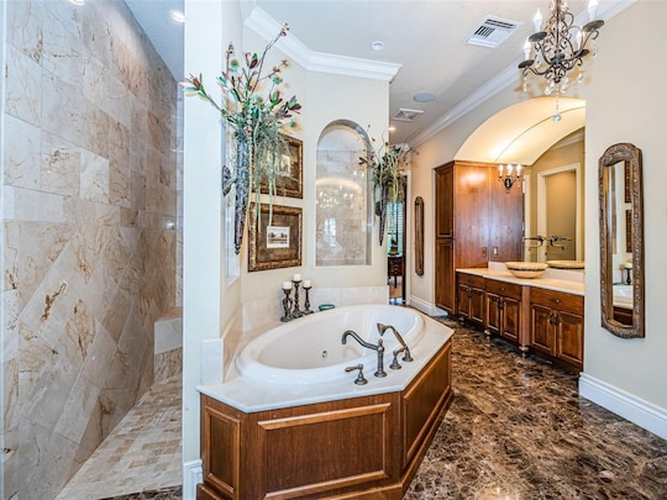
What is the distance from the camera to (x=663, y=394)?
6.83ft

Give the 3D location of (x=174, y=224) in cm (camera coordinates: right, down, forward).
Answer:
(-172, -29, 376)

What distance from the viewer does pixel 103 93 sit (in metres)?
2.32

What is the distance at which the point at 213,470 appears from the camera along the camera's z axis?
170 centimetres

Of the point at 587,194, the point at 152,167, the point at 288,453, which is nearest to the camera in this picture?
the point at 288,453

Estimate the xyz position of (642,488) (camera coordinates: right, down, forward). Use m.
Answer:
(1.65, 1.26, 1.66)

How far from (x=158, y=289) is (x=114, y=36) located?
2109 millimetres

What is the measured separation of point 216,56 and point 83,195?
1.18 metres

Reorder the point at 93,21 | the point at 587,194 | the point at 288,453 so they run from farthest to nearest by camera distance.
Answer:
1. the point at 587,194
2. the point at 93,21
3. the point at 288,453

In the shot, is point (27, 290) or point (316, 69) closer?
point (27, 290)

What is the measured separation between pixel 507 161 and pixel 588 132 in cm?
236

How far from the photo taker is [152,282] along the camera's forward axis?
10.6 ft

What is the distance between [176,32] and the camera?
9.71ft

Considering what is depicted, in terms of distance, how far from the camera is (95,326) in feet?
7.40

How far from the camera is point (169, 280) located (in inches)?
144

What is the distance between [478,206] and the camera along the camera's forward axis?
4.85 metres

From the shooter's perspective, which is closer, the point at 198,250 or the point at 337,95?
the point at 198,250

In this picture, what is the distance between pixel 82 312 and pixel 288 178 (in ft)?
5.70

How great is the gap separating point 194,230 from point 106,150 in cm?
117

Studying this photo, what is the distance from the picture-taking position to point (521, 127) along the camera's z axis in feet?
13.4

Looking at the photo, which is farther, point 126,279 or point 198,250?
point 126,279

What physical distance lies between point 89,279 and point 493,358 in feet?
12.2

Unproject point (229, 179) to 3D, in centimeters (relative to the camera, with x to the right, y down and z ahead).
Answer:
(-58, -40, 191)
